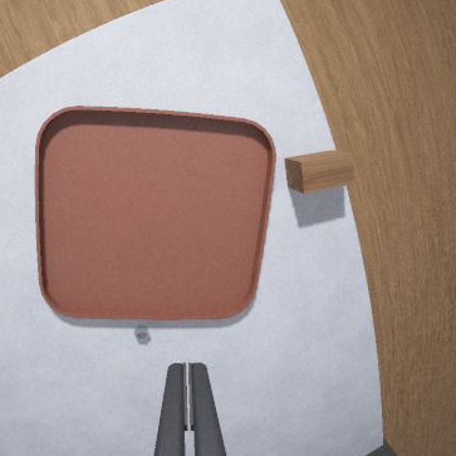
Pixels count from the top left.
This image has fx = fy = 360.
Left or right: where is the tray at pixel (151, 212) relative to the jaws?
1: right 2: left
2
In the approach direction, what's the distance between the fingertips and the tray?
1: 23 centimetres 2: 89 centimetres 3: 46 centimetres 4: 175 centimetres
1
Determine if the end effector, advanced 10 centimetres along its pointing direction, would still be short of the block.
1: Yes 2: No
1
